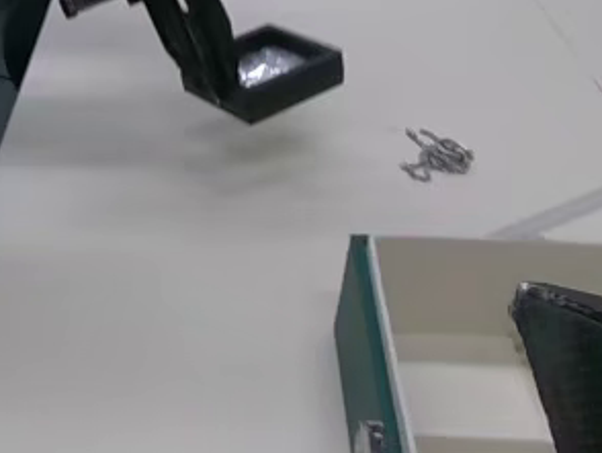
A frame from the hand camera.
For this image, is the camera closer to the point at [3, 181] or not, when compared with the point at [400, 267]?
no

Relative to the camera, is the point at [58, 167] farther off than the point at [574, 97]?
no

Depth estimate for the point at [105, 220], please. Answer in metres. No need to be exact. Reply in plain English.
0.41 metres.

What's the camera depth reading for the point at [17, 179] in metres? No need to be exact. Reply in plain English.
Maybe 0.43 metres.

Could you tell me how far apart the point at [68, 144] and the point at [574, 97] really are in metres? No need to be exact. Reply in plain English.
About 0.33 metres apart.

